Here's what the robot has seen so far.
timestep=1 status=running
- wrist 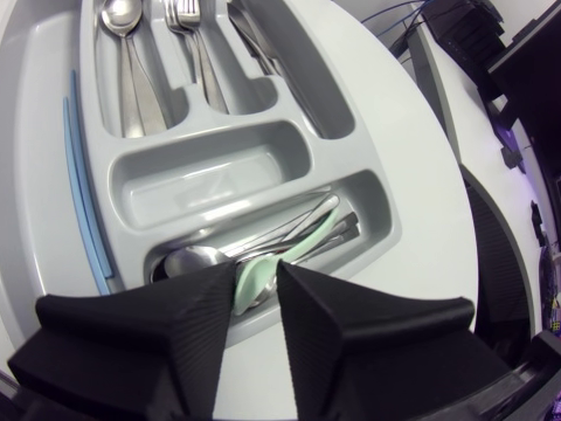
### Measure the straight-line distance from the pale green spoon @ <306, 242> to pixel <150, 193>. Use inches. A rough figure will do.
4 inches.

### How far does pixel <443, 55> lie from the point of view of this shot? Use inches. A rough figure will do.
23 inches.

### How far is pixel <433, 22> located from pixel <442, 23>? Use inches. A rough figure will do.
2 inches.

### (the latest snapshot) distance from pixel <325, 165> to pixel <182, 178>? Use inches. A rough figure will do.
4 inches.

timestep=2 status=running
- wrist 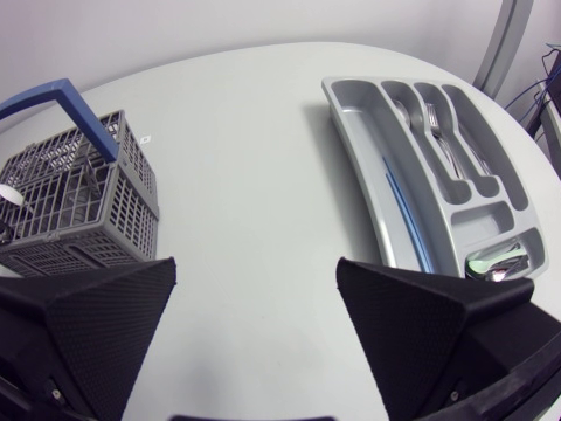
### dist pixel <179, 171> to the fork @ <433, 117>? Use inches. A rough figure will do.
17 inches.

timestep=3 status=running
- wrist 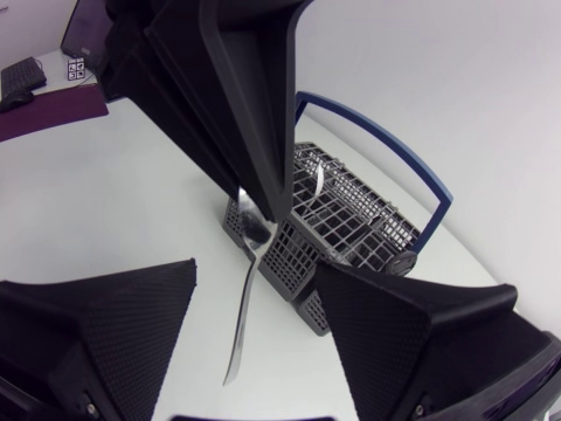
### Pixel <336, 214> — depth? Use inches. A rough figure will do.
11 inches.

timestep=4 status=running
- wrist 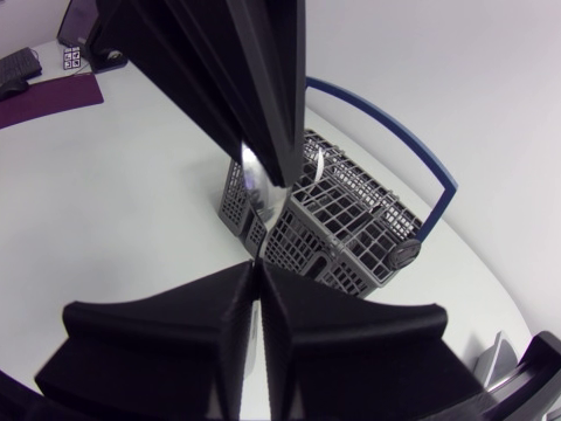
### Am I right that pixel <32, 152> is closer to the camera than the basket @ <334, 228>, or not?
No.

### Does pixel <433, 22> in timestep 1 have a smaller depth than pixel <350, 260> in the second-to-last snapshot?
No.

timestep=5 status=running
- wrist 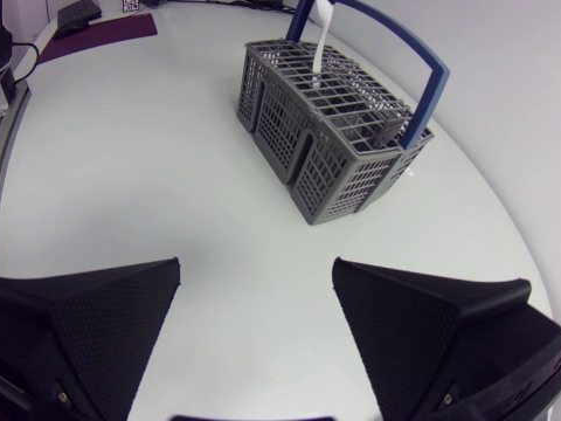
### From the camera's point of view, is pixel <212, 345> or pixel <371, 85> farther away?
Pixel <371, 85>.

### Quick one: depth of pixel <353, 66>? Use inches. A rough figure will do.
13 inches.

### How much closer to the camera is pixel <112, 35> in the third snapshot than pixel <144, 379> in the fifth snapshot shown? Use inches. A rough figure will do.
4 inches.

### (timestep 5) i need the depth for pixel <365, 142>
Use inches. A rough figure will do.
9 inches.

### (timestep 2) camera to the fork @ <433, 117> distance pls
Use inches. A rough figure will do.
15 inches.

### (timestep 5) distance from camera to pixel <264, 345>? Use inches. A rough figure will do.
9 inches.

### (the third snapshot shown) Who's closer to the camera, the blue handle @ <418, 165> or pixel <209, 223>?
The blue handle @ <418, 165>.

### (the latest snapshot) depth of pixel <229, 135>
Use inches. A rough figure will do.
14 inches.

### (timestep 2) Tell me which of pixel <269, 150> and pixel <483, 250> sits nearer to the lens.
Pixel <483, 250>.

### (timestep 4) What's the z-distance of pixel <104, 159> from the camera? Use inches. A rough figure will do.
14 inches.

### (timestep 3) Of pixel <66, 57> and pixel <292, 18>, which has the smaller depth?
Pixel <292, 18>.

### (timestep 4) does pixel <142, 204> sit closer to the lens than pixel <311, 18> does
Yes.

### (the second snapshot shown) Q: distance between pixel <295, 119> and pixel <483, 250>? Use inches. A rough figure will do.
13 inches.

